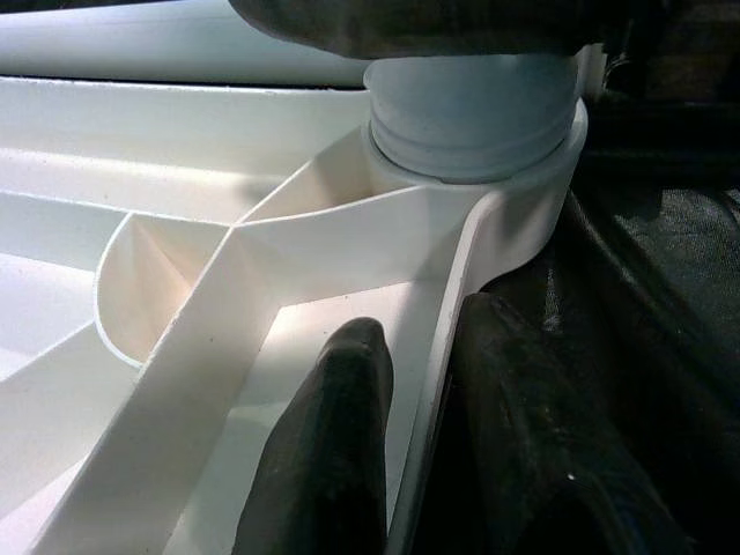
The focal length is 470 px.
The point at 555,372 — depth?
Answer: ~67 millimetres
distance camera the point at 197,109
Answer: ~178 millimetres
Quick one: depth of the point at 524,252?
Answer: ~128 millimetres
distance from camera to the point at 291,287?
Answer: ~143 millimetres
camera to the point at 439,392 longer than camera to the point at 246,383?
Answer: no
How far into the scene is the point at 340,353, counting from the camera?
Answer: ~77 millimetres
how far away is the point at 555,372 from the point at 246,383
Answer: ~91 millimetres
